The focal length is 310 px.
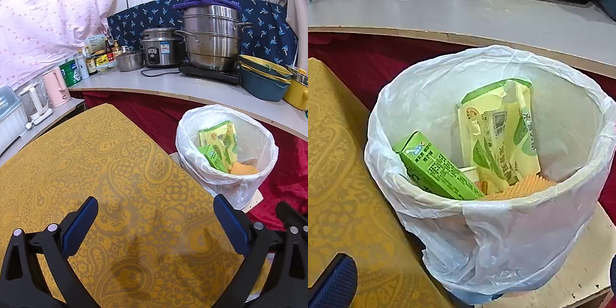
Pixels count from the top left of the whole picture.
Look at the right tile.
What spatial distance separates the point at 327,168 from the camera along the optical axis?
0.317m

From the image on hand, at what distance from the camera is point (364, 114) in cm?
71.3

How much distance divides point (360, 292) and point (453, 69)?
0.294 m

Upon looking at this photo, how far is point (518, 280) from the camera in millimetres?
291

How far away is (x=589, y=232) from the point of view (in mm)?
477

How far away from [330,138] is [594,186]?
0.972 ft

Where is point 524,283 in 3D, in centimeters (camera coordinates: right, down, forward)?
(6.2, 13.1, 29.6)

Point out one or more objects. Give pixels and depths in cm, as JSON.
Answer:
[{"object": "yellow-green wrapper", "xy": [501, 133], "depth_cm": 37.0}, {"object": "white bag", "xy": [523, 234], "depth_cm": 25.2}, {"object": "green carton", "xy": [435, 171], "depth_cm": 29.6}, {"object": "curved counter", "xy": [533, 21], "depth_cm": 46.1}]

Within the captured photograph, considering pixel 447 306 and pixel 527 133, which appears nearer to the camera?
pixel 447 306

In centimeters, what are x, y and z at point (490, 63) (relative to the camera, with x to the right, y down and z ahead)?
(3.7, -12.1, 40.7)

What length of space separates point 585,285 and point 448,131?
0.306 m

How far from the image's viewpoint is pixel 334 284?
0.093 meters

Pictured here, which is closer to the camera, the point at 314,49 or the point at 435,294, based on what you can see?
the point at 435,294

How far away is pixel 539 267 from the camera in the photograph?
29.3 cm

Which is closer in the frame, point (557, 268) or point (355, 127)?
point (557, 268)

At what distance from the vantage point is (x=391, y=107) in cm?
34.3

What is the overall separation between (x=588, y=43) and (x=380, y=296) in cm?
38.4

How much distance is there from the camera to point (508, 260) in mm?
269
